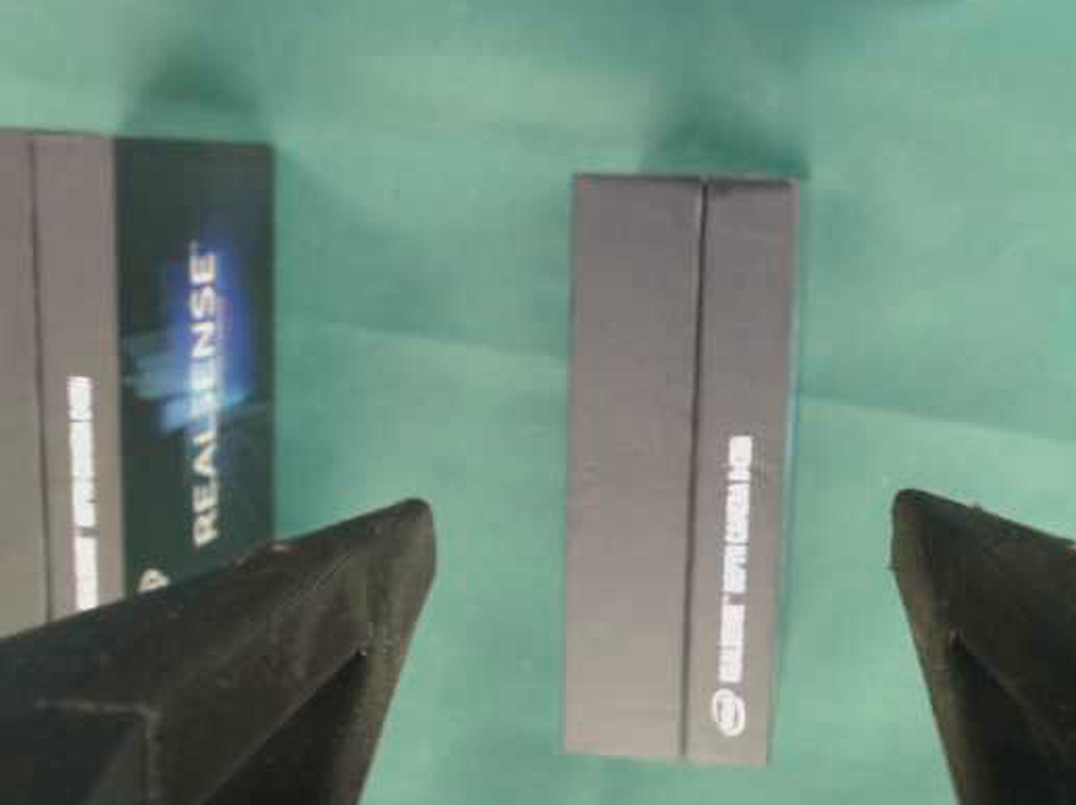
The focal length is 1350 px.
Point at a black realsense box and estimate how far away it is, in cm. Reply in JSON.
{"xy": [681, 321], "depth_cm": 31.1}
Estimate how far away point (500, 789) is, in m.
0.44
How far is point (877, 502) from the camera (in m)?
0.40
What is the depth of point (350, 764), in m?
0.14
